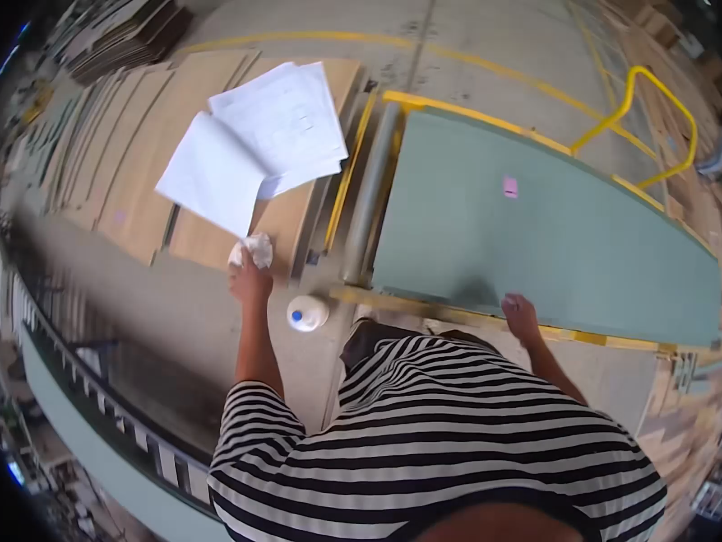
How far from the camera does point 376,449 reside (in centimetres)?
17.5

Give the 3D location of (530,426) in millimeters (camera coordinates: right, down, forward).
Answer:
(130, 126, 164)

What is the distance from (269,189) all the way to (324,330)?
828 mm

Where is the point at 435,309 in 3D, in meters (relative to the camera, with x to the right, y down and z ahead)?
(0.197, 0.104, 0.713)

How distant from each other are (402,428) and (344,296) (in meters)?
0.554

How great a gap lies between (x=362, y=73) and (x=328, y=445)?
0.979 metres

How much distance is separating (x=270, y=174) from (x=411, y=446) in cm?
69.5

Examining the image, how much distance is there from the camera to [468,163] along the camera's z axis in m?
0.674

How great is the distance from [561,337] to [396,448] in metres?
0.824

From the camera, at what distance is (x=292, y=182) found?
68.9 centimetres

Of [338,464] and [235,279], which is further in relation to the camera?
[235,279]

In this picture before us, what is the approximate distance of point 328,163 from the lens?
27.16 inches

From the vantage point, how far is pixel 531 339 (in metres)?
0.456

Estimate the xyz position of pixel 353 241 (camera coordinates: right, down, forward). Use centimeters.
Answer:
(-2.0, -8.0, 75.9)

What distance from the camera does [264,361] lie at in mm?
432

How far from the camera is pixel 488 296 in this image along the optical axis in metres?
0.665

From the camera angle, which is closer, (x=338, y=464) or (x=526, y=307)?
(x=338, y=464)

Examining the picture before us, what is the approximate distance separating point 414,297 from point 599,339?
74.1 cm

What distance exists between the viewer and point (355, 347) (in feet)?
2.043

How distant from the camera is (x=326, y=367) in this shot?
137.3 centimetres
